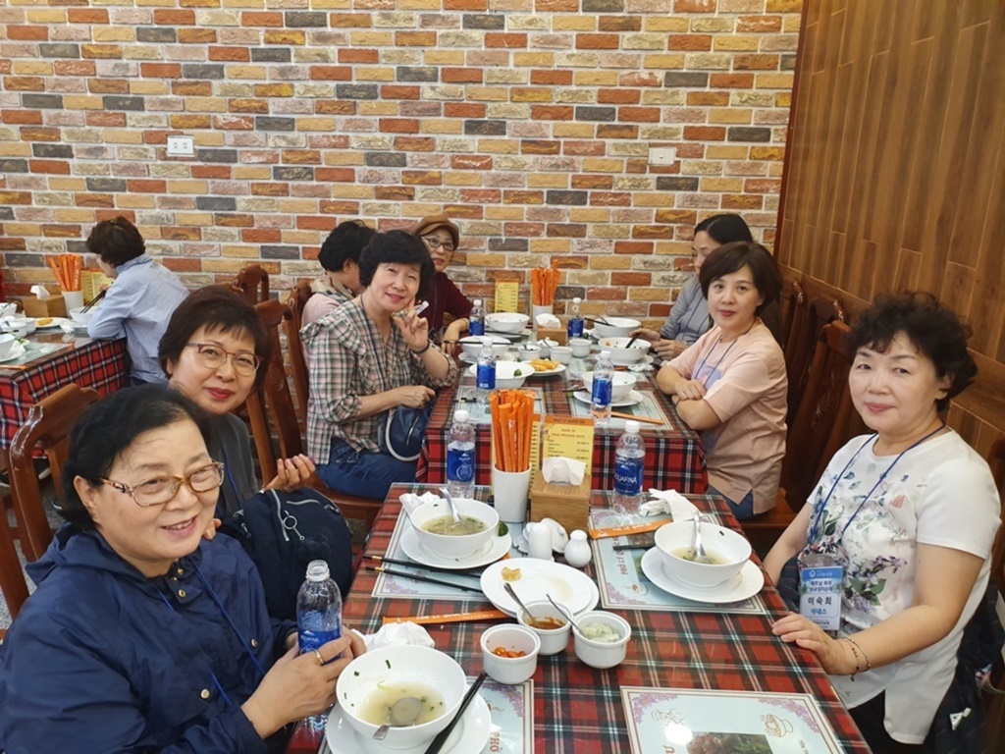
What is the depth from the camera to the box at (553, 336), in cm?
319.7
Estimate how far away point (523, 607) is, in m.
1.248
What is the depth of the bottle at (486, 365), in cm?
244.5
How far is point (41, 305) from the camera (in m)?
3.518
